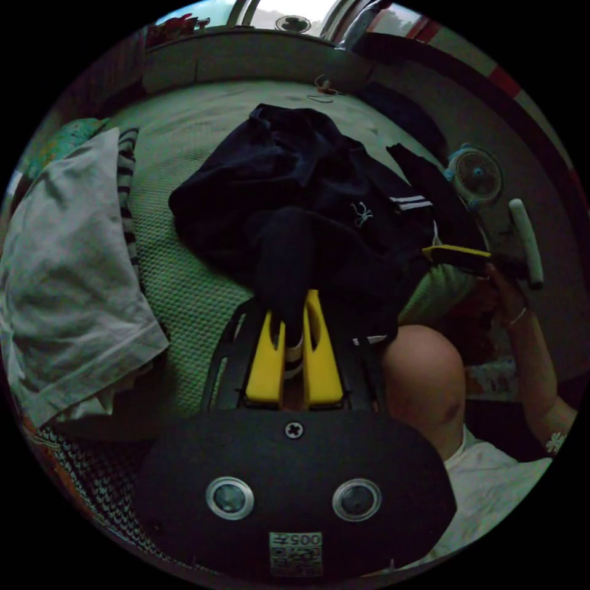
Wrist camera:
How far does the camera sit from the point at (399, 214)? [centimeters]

~34.5 cm

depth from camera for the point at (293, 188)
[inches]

~11.5 in

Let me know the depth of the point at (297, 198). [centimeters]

~30.3 cm

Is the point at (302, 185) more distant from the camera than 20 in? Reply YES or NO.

NO

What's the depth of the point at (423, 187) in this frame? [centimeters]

~44.5 cm

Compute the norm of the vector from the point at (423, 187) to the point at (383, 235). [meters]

~0.384 m

